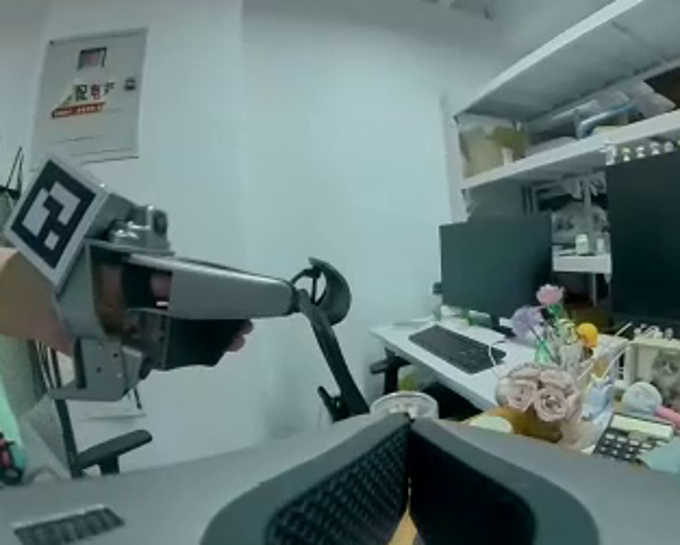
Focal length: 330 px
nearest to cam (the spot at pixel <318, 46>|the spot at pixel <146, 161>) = spot at pixel <146, 161>
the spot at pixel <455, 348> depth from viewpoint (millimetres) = 1032
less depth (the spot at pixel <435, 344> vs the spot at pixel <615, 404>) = spot at pixel <615, 404>
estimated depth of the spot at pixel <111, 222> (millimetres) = 201
